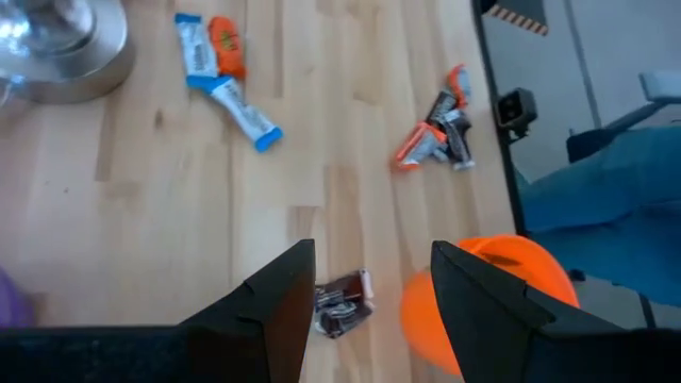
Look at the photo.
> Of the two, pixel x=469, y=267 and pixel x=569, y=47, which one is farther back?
pixel x=569, y=47
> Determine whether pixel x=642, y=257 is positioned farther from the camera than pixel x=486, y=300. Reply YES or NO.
YES
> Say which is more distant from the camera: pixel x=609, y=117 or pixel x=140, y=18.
pixel x=609, y=117
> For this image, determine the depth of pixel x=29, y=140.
30.0 centimetres
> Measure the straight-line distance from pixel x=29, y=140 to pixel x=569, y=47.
265.7 centimetres
